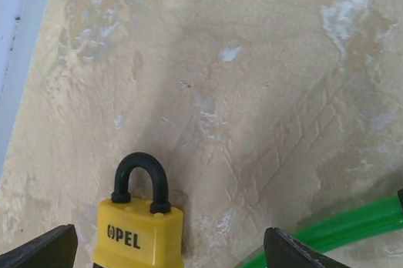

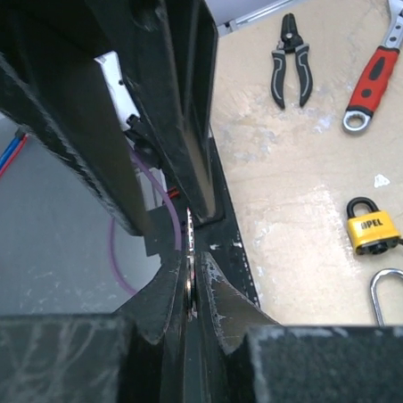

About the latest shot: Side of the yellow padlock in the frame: right.
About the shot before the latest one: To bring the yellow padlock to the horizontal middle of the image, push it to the right.
